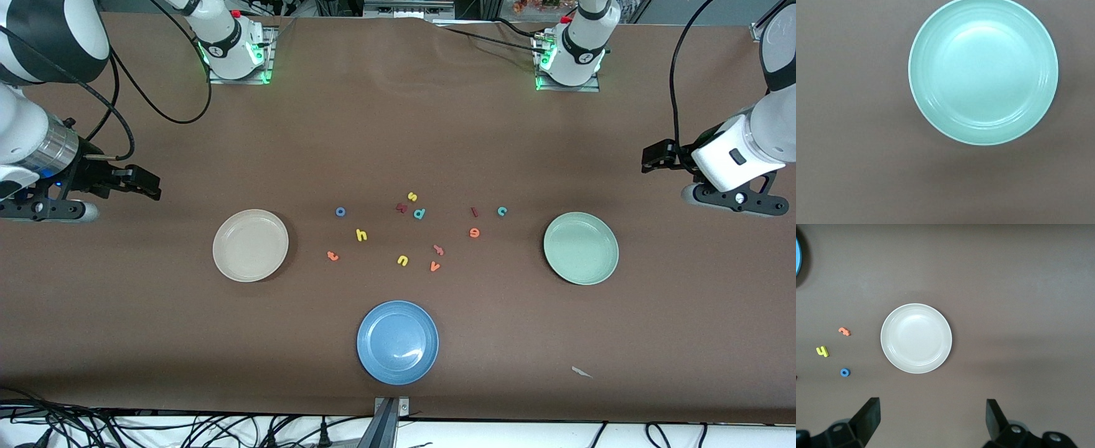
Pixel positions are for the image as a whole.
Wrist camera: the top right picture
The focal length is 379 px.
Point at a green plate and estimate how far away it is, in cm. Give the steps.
Position in the image: (983, 69)
Endpoints: (908, 70), (1058, 70)
Size in pixels = 1058 - 908 = 150 px
Real size ≈ 19.8 cm
Depth = focal length × real size / size in pixels = 379 × 19.8 / 150 = 50.0 cm
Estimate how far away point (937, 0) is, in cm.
49.2
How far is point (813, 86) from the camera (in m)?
0.525
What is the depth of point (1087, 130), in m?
0.549
